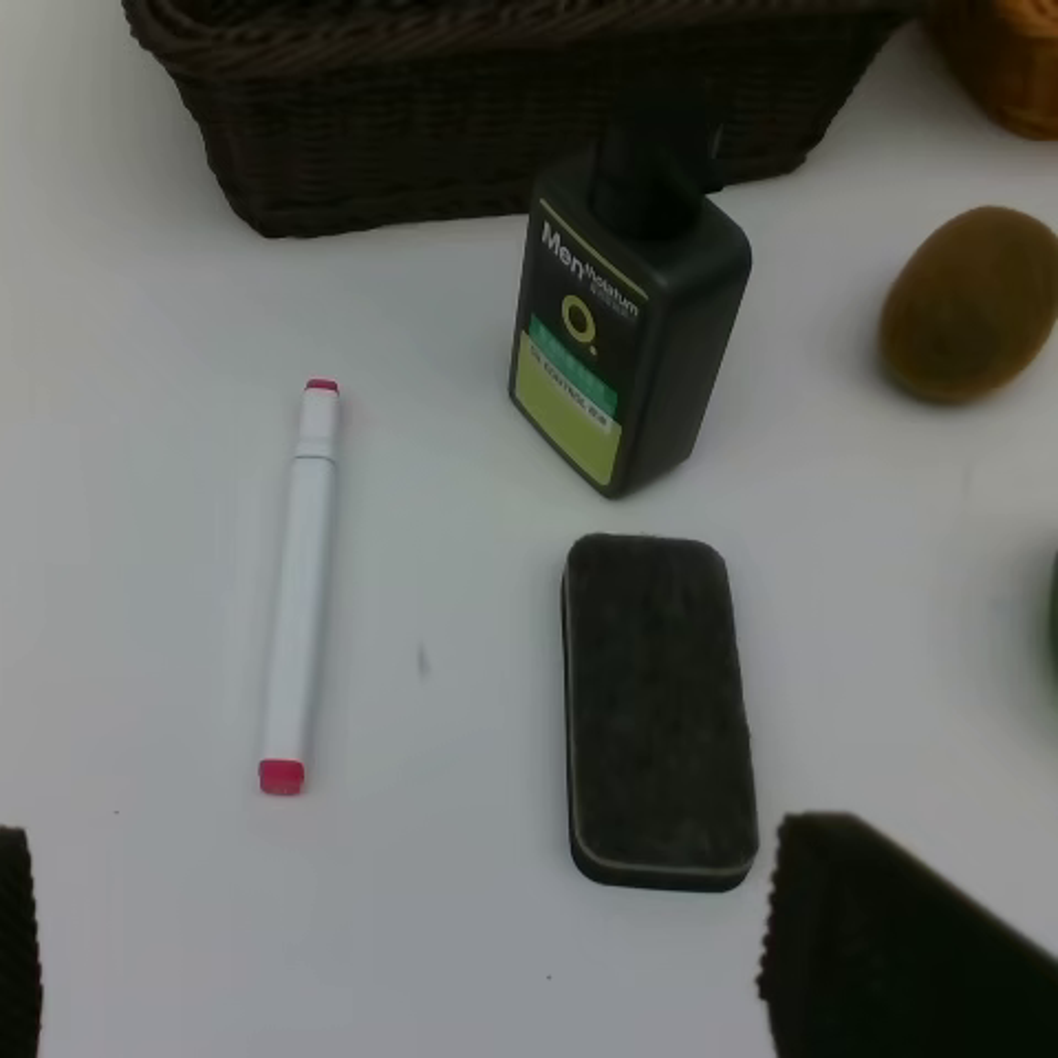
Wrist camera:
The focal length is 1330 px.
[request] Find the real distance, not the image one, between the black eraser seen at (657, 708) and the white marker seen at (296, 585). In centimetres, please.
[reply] 11.7 centimetres
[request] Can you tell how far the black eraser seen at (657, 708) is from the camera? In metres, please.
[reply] 0.383 metres
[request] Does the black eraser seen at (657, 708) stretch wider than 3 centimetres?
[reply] yes
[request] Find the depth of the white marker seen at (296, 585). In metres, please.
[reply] 0.421 metres
